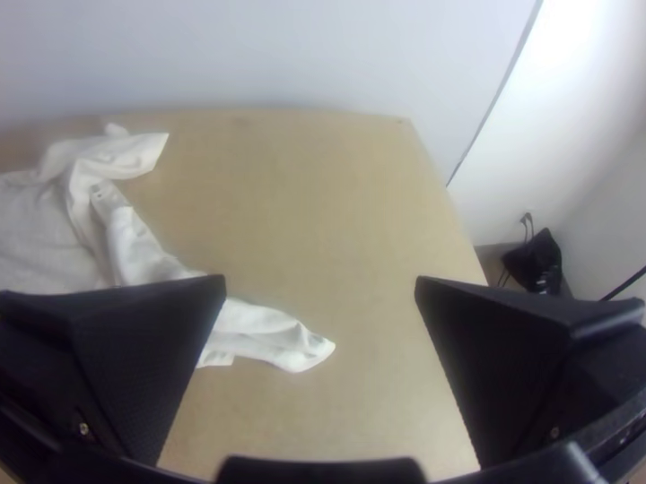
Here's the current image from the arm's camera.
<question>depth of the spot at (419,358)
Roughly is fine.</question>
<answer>about 30 cm</answer>
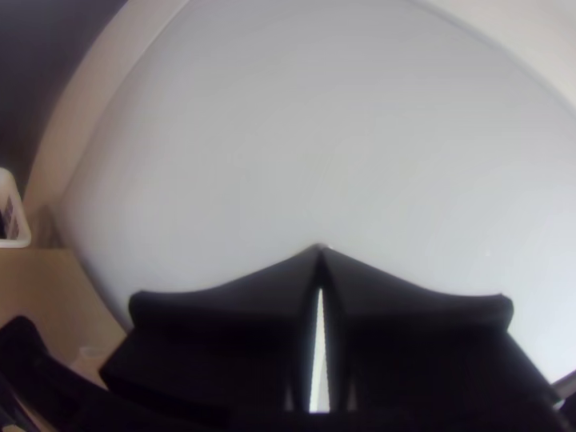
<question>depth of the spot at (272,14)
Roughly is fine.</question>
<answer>about 67 cm</answer>
